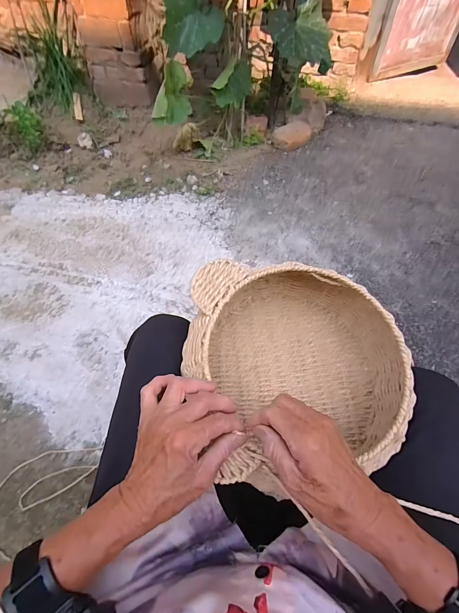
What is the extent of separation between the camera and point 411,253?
4.053 feet

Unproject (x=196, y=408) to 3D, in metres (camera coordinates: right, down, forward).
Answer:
(-0.033, 0.101, 0.308)

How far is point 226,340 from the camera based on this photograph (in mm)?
506

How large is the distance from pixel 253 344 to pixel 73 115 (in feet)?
7.101

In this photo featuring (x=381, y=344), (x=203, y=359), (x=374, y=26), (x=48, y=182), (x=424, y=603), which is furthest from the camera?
(x=374, y=26)

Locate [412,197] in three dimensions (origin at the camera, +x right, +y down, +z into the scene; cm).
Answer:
(83.6, -49.7, 142.6)

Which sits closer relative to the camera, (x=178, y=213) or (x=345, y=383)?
(x=345, y=383)

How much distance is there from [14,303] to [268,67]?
1.932 m

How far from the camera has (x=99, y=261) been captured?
1200 mm

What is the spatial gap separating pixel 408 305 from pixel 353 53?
163.7 cm

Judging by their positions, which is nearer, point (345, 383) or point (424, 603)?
point (424, 603)

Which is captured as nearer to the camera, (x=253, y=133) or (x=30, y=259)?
(x=30, y=259)

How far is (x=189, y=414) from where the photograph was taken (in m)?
0.305

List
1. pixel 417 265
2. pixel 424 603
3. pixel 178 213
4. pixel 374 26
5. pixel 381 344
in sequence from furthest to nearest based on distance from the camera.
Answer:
1. pixel 374 26
2. pixel 178 213
3. pixel 417 265
4. pixel 381 344
5. pixel 424 603

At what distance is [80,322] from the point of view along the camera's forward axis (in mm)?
1031

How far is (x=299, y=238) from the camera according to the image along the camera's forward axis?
4.176 ft

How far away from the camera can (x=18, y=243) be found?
4.151ft

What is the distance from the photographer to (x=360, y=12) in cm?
168.5

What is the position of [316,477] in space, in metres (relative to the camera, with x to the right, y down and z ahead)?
(0.071, 0.140, 0.255)

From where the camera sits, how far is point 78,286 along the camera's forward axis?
1129 mm

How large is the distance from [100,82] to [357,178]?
5.264ft

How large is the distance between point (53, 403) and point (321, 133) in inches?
70.33

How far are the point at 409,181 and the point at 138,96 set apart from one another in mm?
1600
